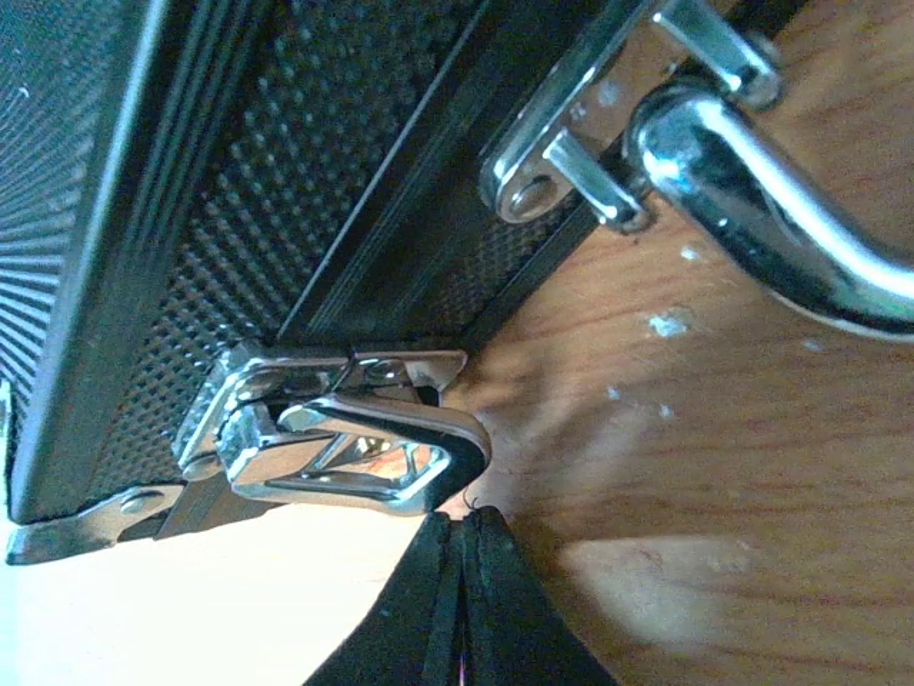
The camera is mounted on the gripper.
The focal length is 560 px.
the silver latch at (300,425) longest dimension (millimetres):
41
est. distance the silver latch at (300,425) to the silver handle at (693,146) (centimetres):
5
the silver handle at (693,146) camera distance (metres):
0.05
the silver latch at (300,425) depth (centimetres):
7
